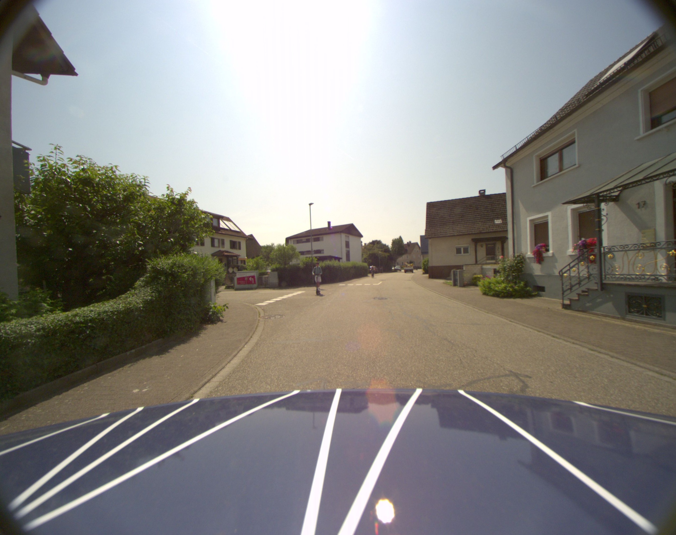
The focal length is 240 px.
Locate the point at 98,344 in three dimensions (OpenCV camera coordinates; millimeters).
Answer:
(-3641, 1127, 3595)

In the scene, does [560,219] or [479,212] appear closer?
[560,219]

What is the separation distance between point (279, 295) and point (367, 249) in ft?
177

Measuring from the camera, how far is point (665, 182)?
4.44 m

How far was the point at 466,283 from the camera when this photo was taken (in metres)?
15.9

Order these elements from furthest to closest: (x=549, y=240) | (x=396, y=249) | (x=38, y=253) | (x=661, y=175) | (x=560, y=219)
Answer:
(x=396, y=249) → (x=549, y=240) → (x=560, y=219) → (x=38, y=253) → (x=661, y=175)

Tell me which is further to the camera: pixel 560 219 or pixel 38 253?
pixel 560 219

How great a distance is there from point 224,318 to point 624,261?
11.8m

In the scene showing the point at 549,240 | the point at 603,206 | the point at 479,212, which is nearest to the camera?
the point at 603,206

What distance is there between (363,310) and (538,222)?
305 inches

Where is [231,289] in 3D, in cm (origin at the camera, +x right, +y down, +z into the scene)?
(-1033, 183, 2272)

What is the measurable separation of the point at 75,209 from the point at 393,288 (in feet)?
51.2

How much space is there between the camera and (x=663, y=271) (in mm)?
5535

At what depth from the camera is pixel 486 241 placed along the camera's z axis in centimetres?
2293

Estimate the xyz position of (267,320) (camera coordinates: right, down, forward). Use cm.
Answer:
(-237, 166, 786)

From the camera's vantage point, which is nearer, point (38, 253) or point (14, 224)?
point (14, 224)

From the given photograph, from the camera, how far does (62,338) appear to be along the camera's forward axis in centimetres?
317

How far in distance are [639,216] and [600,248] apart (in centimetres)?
137

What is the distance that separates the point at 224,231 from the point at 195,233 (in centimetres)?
2790

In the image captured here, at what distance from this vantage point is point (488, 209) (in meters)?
25.3

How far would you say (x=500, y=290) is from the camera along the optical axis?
9.91 metres

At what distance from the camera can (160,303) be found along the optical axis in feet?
15.7

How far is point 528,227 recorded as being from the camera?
31.9 feet
